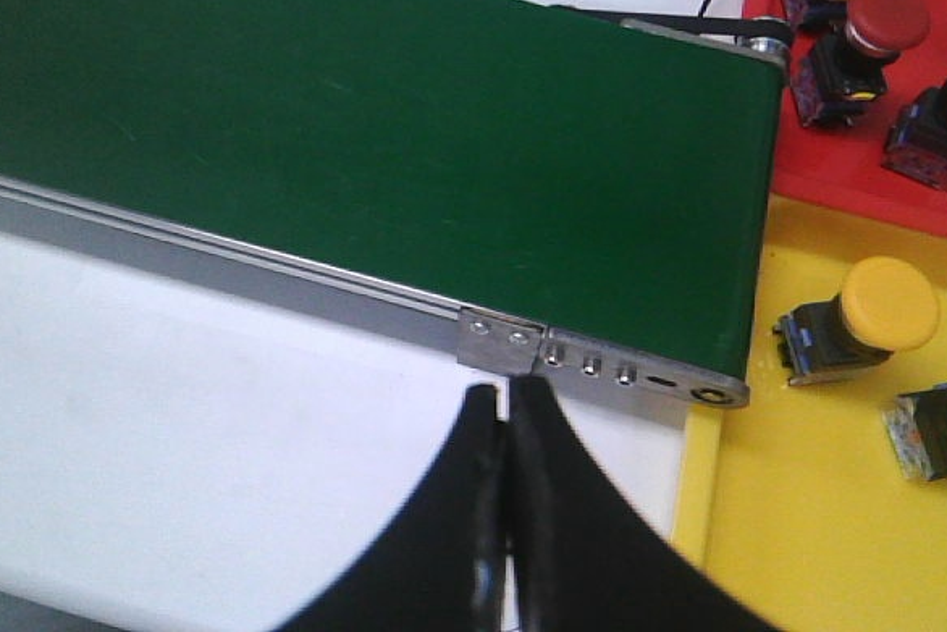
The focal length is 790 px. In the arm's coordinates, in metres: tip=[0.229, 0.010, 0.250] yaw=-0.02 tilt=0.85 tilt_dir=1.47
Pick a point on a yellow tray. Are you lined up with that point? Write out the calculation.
Yellow tray: pixel (820, 535)
Spot straight below the gripper: (468, 577)
Gap right in the picture ~ 0.150 m
Gap up in the picture ~ 0.016 m
Picture right, in the arm's axes = (cos(yaw), sin(yaw)) = (cos(-0.02), sin(-0.02)) = (1.000, -0.020)
Picture up, in the arm's axes = (-sin(yaw), cos(yaw)) = (0.020, 1.000)
Move = gap right * picture right + gap up * picture up = 0.150 * (1.000, -0.020) + 0.016 * (0.020, 1.000) = (0.150, 0.013) m
Target = tip + move = (0.229, 0.010) + (0.150, 0.013) = (0.379, 0.023) m
Length of the move = sqrt(0.150**2 + 0.013**2) = 0.151 m
Lined up (within 0.02 m)? 0.151 >= 0.02, so no
